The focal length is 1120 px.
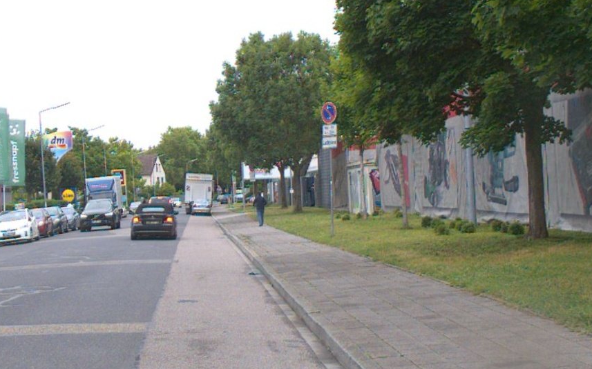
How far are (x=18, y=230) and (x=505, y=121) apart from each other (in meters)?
32.6

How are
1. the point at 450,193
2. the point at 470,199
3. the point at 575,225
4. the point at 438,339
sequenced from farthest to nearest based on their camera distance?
the point at 450,193
the point at 470,199
the point at 575,225
the point at 438,339

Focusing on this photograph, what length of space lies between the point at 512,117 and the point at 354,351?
1087 cm

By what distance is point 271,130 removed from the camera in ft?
207

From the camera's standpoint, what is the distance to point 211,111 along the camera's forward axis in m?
66.0

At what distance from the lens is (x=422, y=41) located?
2020cm

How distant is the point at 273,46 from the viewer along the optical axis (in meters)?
65.0

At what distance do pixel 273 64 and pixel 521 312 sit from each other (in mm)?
52592

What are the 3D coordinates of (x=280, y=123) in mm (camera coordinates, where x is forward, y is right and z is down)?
(75202, -1085, -3944)

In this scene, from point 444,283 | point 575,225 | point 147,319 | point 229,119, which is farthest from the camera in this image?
point 229,119

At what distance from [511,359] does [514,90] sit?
1063 cm

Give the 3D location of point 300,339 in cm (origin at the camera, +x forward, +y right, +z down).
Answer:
(1217, 4, 161)

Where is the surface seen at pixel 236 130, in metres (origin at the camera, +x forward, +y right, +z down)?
(64.67, -3.46, -3.02)

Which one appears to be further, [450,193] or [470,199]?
[450,193]

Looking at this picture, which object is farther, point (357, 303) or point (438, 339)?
point (357, 303)

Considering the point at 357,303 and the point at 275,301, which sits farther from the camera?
the point at 275,301

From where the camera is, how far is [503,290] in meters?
13.7

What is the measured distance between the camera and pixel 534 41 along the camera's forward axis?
13.4 metres

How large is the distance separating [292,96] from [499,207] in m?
31.6

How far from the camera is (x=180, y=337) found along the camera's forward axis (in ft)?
39.4

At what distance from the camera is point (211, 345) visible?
1147 centimetres

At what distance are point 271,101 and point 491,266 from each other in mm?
46330

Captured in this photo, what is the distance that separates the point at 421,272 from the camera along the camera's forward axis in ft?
58.6
